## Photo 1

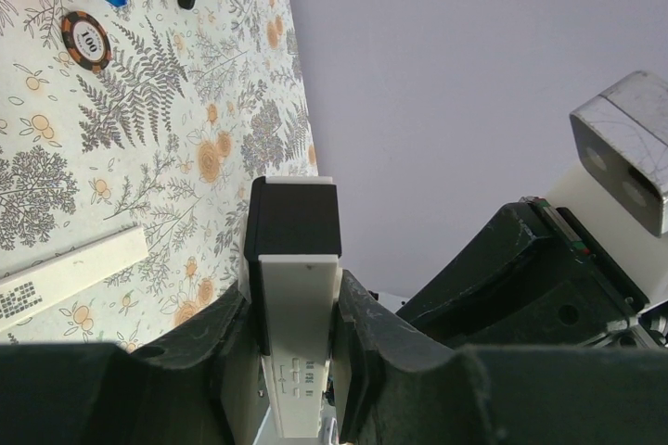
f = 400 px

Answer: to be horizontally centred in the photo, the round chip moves right.
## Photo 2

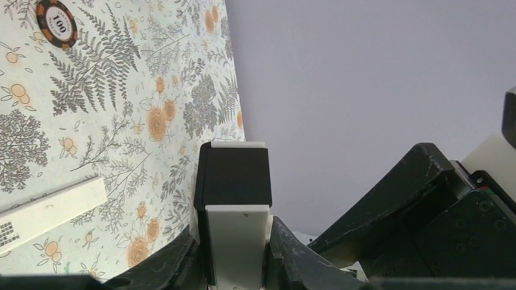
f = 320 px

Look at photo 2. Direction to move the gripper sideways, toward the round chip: left.
